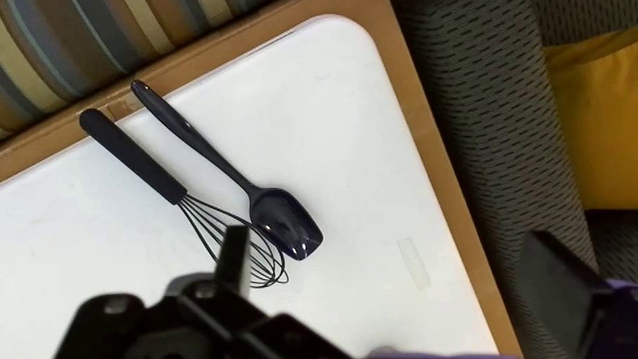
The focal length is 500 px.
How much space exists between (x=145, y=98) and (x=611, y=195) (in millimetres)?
655

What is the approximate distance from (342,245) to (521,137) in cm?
25.8

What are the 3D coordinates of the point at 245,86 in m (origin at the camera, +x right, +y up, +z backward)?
(-0.073, 0.092, -0.492)

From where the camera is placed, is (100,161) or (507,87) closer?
(100,161)

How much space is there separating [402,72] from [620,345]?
474mm

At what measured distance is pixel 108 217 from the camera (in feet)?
1.691

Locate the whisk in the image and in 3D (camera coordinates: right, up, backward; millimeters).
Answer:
(134, 157), at (-182, 21, -483)

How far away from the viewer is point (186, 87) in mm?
501

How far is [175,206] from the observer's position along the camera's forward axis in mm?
522

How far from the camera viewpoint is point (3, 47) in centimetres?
49.3

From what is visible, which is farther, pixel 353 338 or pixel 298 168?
pixel 353 338

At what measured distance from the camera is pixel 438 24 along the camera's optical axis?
22.51 inches

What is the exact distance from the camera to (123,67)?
1.751 feet

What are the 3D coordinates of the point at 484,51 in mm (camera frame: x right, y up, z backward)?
(187, 146, -578)

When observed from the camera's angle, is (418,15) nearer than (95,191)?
No

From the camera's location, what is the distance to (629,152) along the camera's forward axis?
693 millimetres

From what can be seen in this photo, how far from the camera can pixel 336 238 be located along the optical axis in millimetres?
567

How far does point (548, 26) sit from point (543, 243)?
0.708 meters
